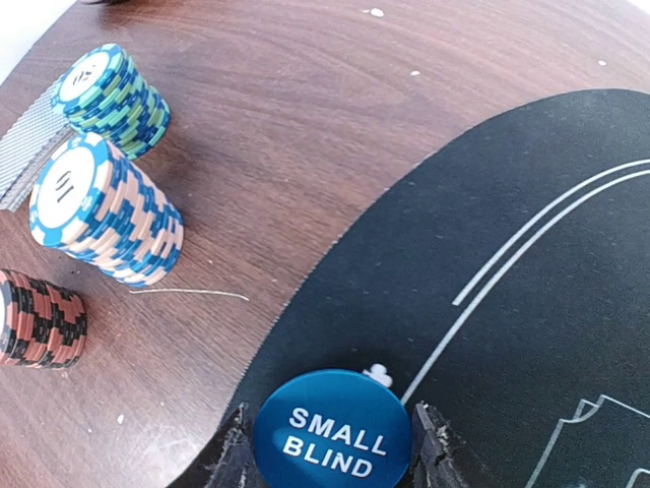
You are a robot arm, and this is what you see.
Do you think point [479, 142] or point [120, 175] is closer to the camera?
point [120, 175]
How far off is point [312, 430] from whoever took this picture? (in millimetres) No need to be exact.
88 millimetres
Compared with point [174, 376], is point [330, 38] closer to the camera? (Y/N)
N
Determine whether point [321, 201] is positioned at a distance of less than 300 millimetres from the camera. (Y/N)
Y
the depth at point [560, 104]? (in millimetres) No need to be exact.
130 millimetres
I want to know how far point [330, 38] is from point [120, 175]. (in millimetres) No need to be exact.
128 millimetres
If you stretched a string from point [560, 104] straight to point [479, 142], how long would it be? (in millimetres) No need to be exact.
55 millimetres
